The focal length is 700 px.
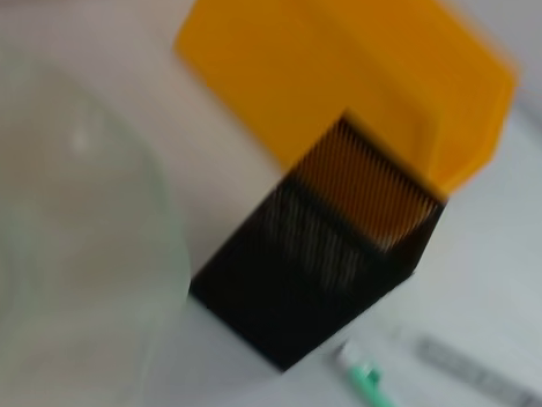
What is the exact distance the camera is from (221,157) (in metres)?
0.47

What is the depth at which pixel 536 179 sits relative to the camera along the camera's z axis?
0.65 m

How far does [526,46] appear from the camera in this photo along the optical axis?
75.3cm

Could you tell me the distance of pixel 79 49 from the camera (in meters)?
0.46

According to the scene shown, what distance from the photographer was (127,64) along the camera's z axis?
478 mm

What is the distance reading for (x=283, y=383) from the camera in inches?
15.20

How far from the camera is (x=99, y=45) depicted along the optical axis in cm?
47.4

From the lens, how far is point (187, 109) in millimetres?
482

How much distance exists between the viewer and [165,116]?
18.37 inches
